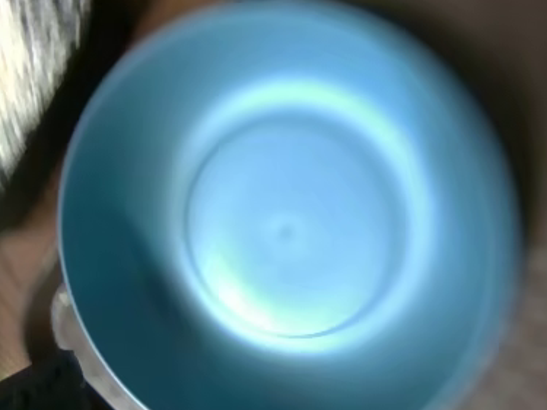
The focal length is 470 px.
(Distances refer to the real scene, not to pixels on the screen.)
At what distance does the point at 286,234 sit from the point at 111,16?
14.7cm

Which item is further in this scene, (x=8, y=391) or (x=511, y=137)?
(x=511, y=137)

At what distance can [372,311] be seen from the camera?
0.241 metres

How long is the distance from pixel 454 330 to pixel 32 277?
249 millimetres

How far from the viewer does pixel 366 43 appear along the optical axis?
0.210 metres

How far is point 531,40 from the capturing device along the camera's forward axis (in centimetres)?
20.7

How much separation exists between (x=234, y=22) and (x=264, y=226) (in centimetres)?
10.2

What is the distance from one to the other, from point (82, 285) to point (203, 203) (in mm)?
73

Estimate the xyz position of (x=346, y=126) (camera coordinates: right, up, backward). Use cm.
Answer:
(3.7, 3.9, -23.5)

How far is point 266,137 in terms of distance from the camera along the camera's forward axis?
24.8 centimetres

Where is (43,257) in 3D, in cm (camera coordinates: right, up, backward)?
(-14.0, -3.2, -29.7)

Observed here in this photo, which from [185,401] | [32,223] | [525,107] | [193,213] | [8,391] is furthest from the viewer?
[32,223]

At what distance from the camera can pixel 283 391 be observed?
248mm

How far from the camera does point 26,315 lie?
30.4 cm

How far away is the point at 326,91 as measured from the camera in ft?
0.766

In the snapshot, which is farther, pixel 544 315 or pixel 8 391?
pixel 544 315

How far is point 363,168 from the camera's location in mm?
235

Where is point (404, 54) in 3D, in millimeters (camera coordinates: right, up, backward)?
(59, 67, -210)

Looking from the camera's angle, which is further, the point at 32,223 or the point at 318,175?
the point at 32,223

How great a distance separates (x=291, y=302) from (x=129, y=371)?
8.8 centimetres

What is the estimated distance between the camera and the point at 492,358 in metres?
0.227

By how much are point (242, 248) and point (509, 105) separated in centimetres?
15.1

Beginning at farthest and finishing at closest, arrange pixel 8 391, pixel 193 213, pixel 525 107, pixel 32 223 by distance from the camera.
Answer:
pixel 32 223, pixel 193 213, pixel 525 107, pixel 8 391
